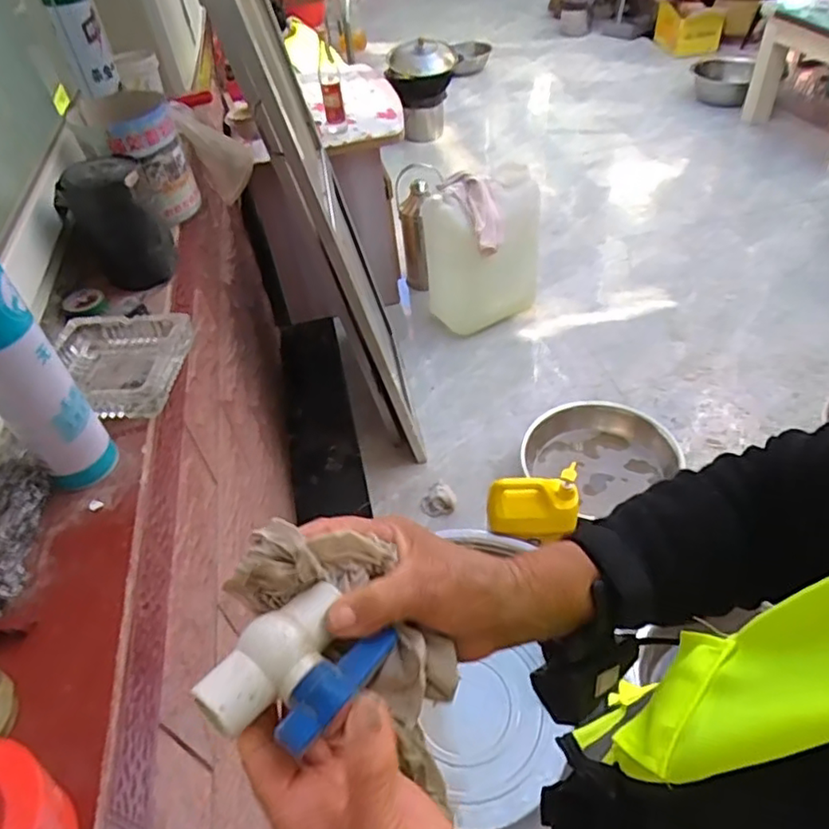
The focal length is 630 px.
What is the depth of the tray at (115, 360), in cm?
69.7
